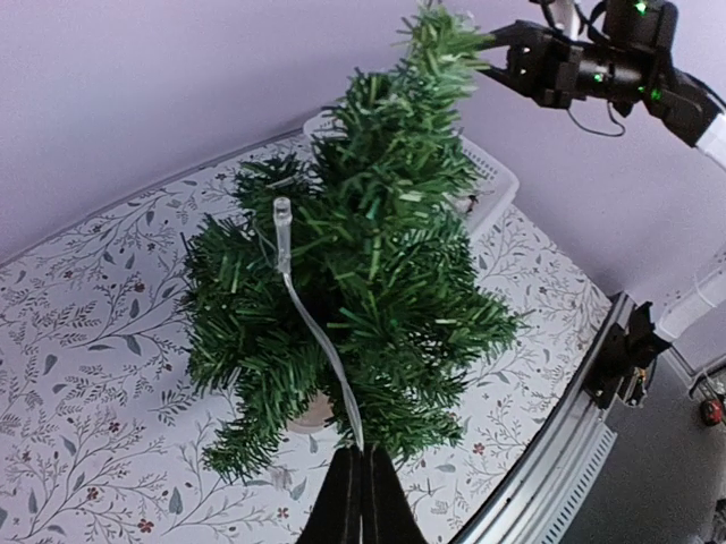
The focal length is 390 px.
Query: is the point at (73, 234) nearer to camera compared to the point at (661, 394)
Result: yes
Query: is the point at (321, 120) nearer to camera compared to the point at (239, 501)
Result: no
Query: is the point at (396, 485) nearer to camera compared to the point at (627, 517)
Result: yes
